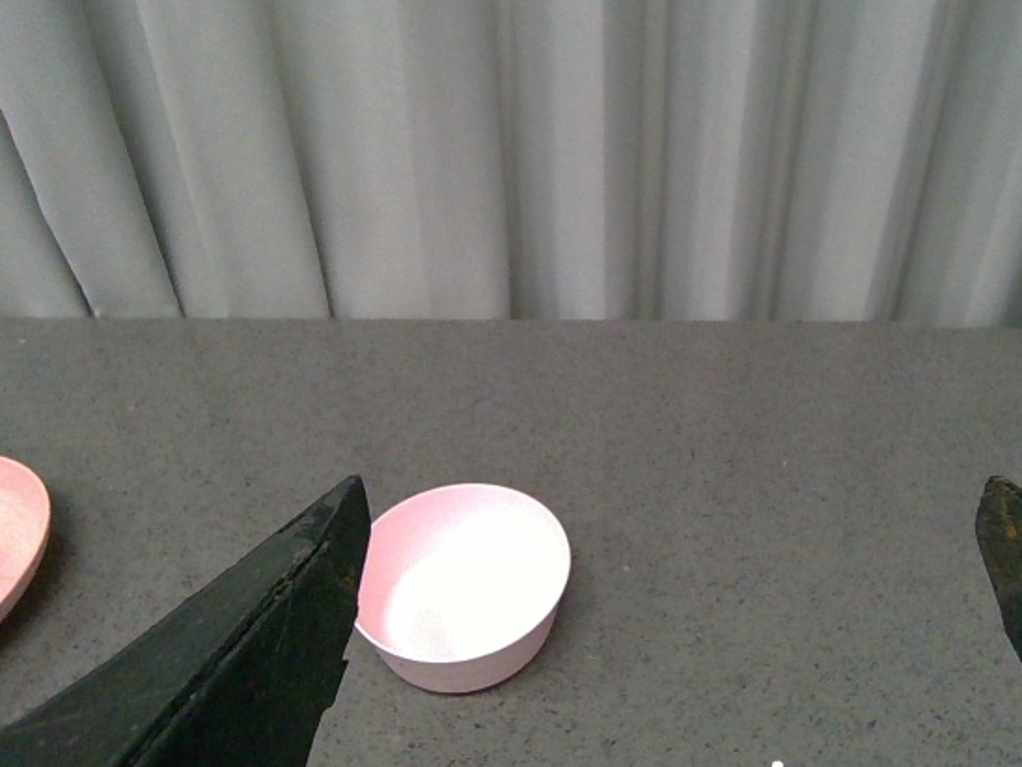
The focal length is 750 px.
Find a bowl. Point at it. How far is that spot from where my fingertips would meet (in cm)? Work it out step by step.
Where the fingertips would meet: at (656, 495), depth ≈ 10.0 cm
Bowl: at (470, 560), depth ≈ 45.8 cm
Ahead = object depth - fingertip depth = 45.8 - 10.0 = 35.8 cm
Right of the fingertips ≈ -8.6 cm
Down from the fingertips ≈ 12.1 cm
Distance = √(ahead² + right² + down²) = √(35.8² + (-8.6)² + 12.1²) = 38.8 cm
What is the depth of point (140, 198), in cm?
66.2
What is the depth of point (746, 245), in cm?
70.4
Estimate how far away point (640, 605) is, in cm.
43.2
